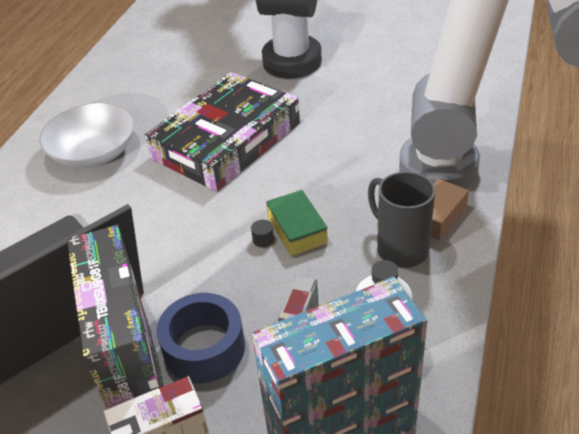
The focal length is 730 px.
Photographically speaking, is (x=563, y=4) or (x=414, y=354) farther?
(x=563, y=4)

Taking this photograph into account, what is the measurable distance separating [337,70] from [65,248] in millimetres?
750

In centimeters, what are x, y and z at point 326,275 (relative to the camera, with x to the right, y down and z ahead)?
(5.1, 8.1, 102.3)

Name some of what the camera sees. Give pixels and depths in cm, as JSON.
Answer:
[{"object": "box", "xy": [223, 130], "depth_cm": 119.1}, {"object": "bowl", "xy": [88, 135], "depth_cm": 128.9}]

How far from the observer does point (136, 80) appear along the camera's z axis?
4.667 ft

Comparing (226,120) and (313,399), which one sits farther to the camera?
(226,120)

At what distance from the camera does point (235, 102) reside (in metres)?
1.248

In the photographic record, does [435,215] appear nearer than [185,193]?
Yes

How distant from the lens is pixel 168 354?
2.903 ft

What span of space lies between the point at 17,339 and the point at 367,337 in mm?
443

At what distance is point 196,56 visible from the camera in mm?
1474

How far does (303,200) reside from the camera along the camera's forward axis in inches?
42.81

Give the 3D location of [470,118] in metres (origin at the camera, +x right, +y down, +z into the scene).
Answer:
(0.254, -0.138, 1.038)

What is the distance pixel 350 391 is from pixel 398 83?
0.764 metres

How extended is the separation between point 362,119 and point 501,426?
0.984 m

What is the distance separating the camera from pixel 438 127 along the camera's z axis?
41.52 inches

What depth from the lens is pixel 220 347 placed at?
34.79 inches

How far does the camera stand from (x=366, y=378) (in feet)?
2.392
